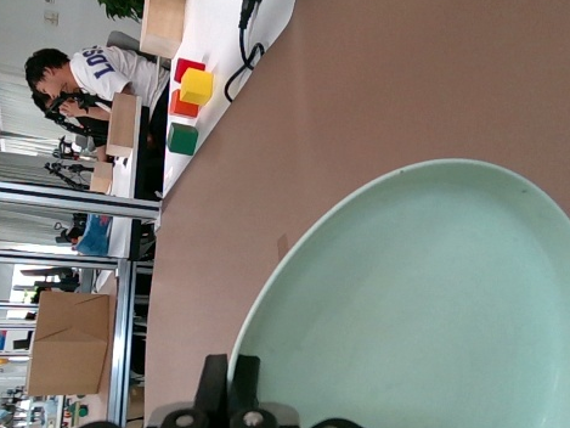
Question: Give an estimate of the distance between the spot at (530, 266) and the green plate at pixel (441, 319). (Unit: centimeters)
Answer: 4.0 cm

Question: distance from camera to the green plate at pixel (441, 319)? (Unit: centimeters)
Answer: 17.9 cm

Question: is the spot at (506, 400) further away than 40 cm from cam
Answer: no

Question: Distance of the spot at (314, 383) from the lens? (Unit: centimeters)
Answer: 16.4 cm

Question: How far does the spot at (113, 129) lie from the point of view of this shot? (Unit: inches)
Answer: 81.3 in

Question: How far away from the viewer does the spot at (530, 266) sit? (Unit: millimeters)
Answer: 184 mm

